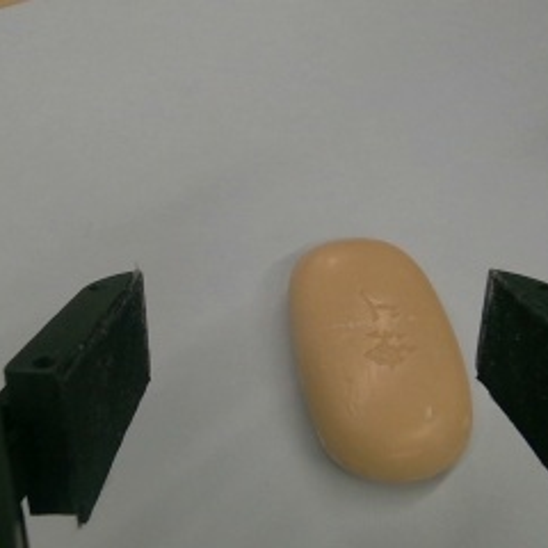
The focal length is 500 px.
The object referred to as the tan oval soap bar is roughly 87 millimetres long.
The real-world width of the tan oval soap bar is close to 54 millimetres.
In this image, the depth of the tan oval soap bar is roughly 164 millimetres.
